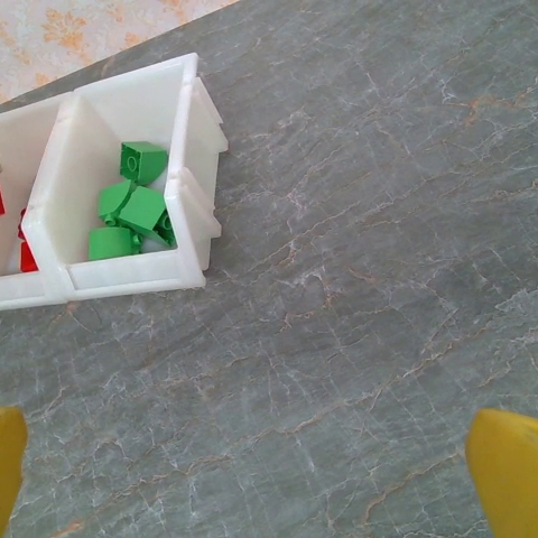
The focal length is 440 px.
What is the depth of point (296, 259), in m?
0.320
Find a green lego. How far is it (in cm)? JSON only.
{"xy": [116, 241], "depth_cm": 35.5}
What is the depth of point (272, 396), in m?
0.280
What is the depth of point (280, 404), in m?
0.276
